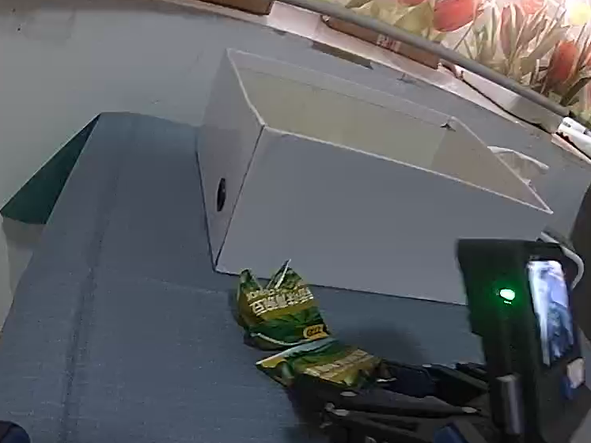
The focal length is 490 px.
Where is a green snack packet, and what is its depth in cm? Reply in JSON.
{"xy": [329, 359], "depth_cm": 30.4}
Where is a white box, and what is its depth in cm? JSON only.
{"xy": [351, 180], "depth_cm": 32.5}
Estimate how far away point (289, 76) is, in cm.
46.8
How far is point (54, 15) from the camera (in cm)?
53.6
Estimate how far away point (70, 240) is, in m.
0.347
